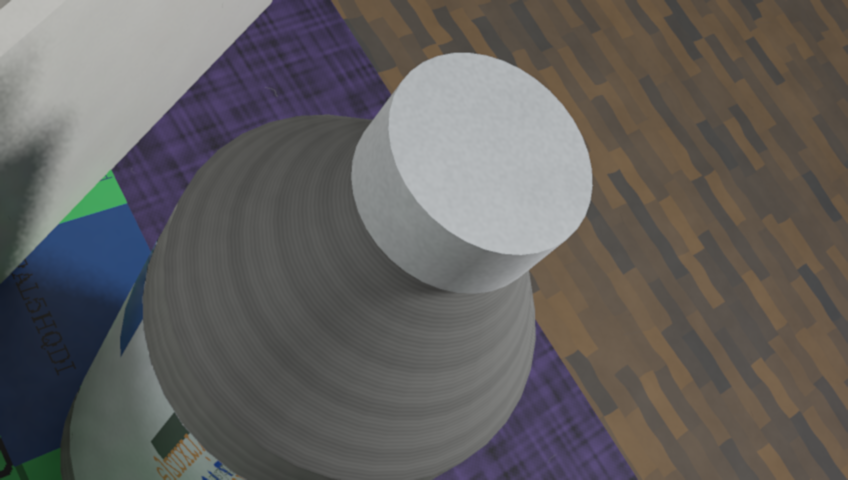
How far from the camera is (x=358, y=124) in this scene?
0.565 ft

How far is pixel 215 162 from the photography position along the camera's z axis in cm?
18.0

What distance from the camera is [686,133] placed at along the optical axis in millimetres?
1313

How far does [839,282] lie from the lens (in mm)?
1315

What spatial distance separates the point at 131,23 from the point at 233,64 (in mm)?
113

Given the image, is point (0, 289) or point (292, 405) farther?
point (0, 289)

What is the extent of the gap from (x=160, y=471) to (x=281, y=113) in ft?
0.492

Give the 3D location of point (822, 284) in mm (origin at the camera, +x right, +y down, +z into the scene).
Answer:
(465, 52, 1302)

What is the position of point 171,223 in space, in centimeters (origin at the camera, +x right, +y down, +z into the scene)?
(-3.9, -0.3, 17.4)

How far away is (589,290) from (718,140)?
12.09 inches

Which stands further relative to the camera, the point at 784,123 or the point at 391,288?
the point at 784,123

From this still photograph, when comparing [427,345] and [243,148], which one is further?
[243,148]

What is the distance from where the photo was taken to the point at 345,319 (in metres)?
0.156

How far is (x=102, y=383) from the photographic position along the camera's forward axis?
21.3 centimetres

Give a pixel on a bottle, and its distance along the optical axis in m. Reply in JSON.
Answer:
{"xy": [341, 292], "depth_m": 0.155}

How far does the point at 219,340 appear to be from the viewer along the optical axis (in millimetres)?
163

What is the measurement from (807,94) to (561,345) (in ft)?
1.871

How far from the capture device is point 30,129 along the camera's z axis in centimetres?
20.0
